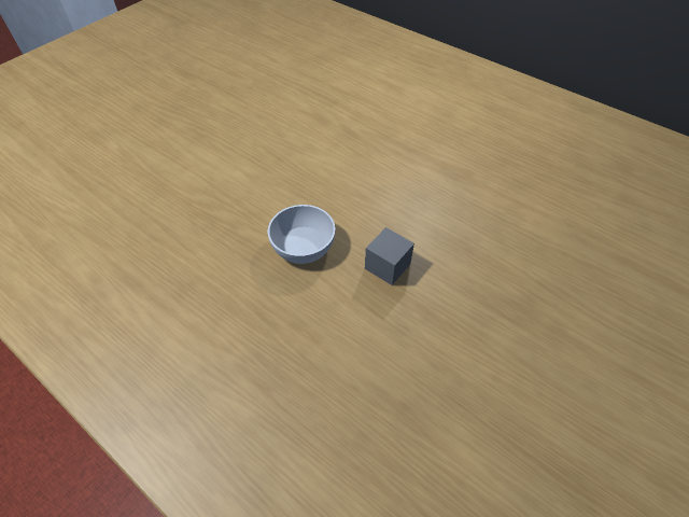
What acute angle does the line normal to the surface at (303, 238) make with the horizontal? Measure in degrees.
90°

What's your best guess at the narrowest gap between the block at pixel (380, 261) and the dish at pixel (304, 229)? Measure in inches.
2 in

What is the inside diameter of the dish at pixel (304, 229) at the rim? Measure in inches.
3 in

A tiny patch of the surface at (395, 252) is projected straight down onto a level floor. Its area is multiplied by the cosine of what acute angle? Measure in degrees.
1°

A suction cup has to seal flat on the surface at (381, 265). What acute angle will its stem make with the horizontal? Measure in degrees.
1°

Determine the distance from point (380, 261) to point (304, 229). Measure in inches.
5 in

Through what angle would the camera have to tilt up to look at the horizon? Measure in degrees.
53°

